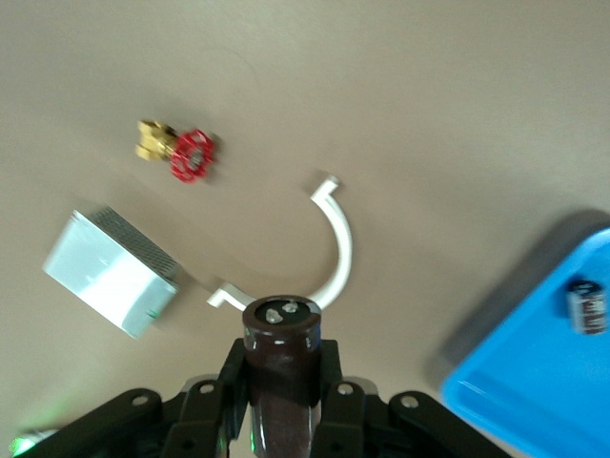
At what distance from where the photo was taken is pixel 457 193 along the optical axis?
0.36 metres

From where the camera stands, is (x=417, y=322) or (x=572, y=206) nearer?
(x=572, y=206)

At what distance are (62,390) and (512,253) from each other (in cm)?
63.2

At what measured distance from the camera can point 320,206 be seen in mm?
356

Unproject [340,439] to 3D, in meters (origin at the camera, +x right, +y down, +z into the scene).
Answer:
(0.008, 0.049, 0.087)

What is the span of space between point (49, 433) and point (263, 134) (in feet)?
1.94

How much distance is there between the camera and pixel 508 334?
1.210 ft

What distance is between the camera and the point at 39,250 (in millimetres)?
455

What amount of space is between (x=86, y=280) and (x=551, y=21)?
1.684 feet

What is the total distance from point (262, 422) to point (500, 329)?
1.023ft

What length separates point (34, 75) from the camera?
0.38 meters

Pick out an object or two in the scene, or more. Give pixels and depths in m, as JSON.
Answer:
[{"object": "dark brown capacitor", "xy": [281, 367], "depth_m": 0.132}, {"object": "red valve", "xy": [191, 156], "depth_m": 0.343}, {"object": "tray", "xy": [533, 400], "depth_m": 0.428}]

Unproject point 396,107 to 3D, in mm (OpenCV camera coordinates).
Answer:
(81, -115, 338)

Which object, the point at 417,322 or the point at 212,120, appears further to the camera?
the point at 417,322

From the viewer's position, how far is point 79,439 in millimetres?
92

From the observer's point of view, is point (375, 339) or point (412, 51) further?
point (375, 339)

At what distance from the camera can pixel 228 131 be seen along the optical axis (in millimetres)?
367

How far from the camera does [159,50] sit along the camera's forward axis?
0.35 m
